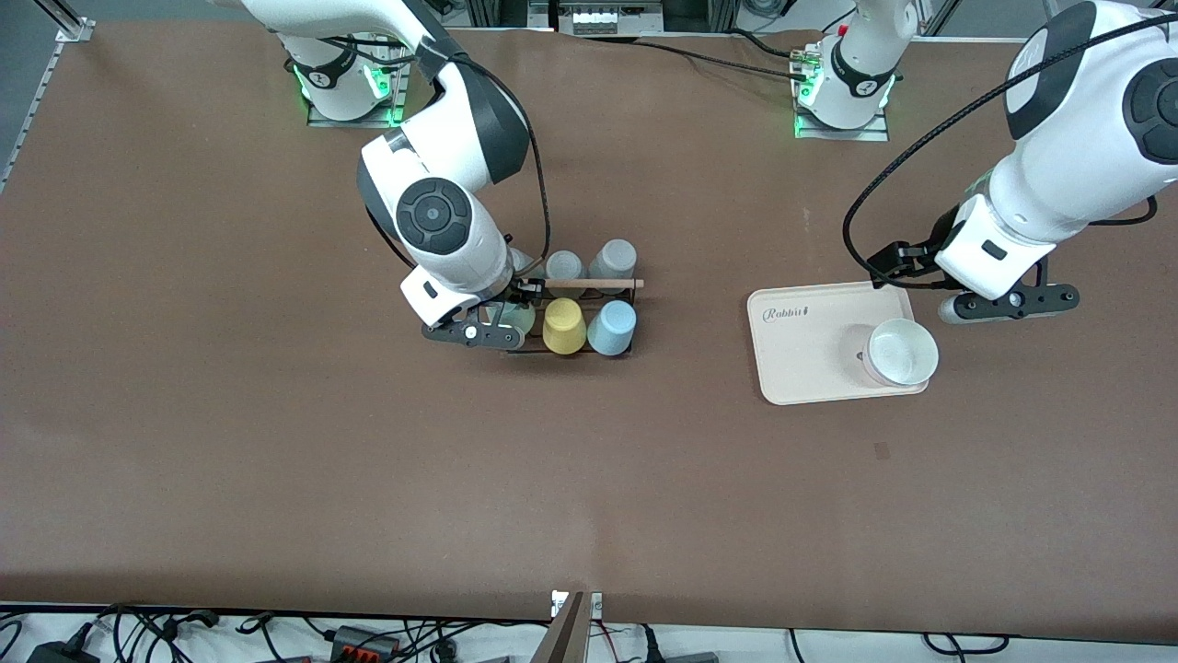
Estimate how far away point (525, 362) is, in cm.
110.3
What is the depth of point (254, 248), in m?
1.177
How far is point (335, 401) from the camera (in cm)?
107.6
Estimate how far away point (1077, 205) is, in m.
0.454
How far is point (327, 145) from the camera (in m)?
1.256
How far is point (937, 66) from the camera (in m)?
1.318
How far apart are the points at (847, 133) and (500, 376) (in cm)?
87.9
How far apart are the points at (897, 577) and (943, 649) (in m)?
0.121
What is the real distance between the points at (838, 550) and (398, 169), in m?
0.893
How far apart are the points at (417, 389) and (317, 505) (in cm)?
25.2
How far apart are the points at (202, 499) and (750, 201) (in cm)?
114.0
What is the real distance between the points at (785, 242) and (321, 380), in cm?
91.5
